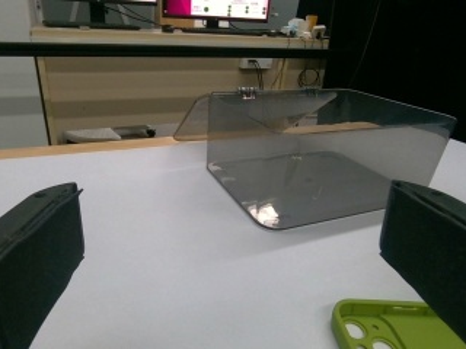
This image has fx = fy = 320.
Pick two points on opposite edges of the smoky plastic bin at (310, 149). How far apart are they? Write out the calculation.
Physical span ≈ 26.0 cm
Opposite edges: (207, 161), (440, 156)
Span in the image = √((440 − 207)² + (161 − 156)²) = 233 px
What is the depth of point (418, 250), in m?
0.08
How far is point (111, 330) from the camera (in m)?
0.20
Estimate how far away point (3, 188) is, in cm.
35.2
